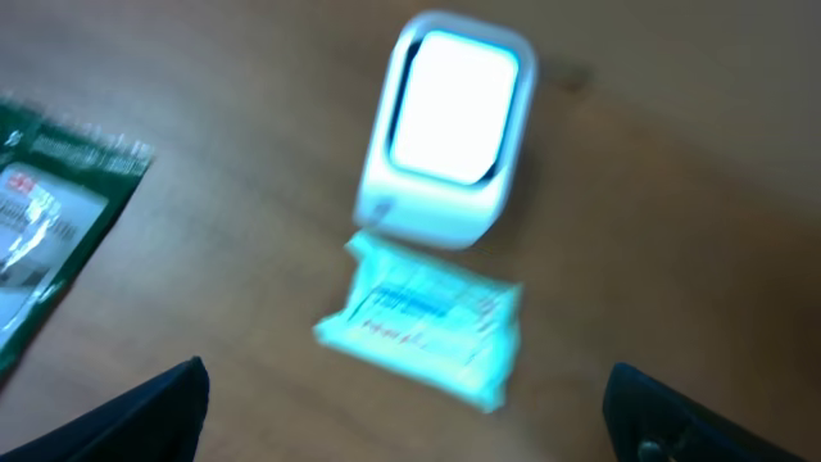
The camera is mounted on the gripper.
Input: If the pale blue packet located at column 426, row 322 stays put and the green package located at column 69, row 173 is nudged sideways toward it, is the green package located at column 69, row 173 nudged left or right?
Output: right
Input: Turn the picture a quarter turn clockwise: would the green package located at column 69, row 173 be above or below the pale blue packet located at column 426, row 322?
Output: above
